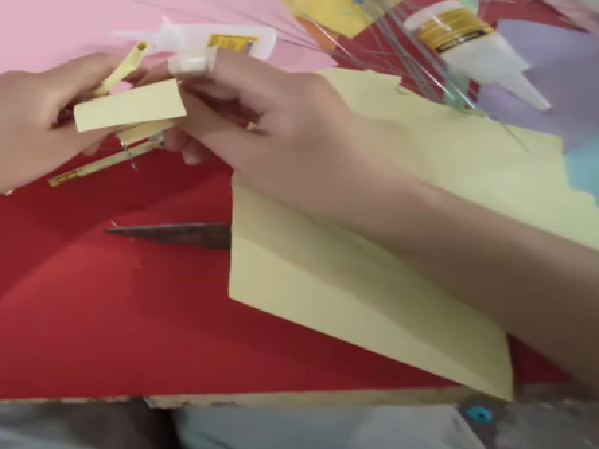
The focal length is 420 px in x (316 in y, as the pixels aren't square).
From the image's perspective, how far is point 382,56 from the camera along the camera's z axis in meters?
0.333

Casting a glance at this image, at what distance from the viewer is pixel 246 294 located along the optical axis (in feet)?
0.761

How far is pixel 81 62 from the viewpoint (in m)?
0.168

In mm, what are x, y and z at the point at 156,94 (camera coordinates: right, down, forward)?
(-48, -69, 172)

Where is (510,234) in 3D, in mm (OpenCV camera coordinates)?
(75, 0, 251)

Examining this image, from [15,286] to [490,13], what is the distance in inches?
15.52

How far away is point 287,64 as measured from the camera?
1.005 ft

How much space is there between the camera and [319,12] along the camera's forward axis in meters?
0.325

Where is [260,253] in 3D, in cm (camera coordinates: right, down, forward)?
(-1.7, 2.0, 24.3)

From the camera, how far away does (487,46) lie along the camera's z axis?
326 mm

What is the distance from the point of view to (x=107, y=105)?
0.168 metres

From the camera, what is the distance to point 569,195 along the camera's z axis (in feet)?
1.134

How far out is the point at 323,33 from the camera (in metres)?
0.322
